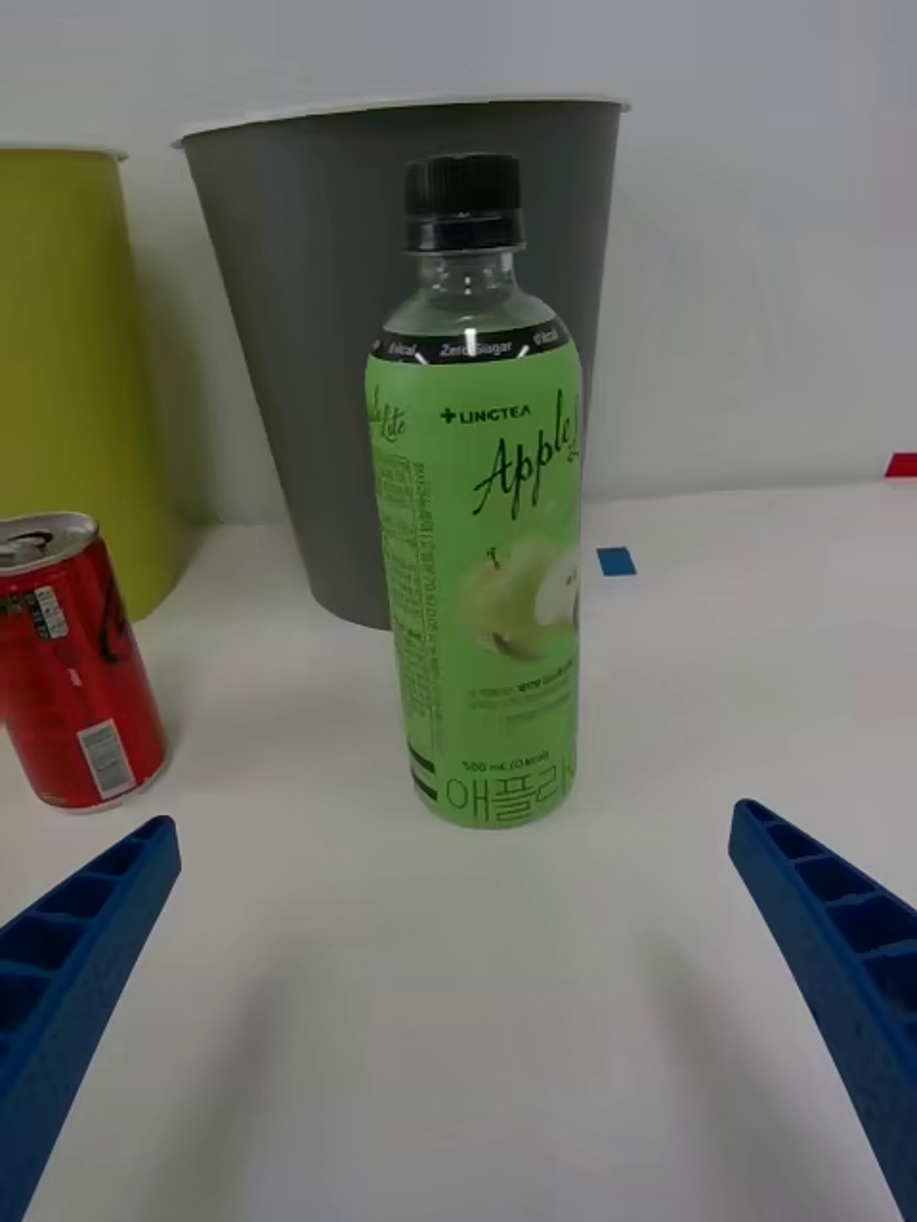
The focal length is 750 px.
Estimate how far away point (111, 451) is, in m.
0.381
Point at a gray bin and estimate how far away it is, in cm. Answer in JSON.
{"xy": [306, 239], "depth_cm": 28.6}
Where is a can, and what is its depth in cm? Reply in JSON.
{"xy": [75, 694], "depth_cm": 26.3}
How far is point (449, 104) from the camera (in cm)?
25.6
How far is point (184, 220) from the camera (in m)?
0.436
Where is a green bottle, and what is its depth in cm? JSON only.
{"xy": [472, 405], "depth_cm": 18.9}
